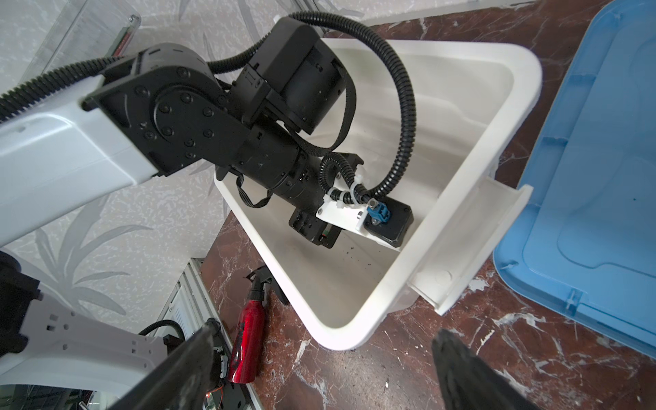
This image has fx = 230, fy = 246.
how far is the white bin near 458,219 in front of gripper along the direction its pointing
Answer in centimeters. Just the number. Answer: 7.4
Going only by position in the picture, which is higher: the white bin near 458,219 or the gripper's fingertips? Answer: the white bin near 458,219
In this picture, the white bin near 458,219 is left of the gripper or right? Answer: right
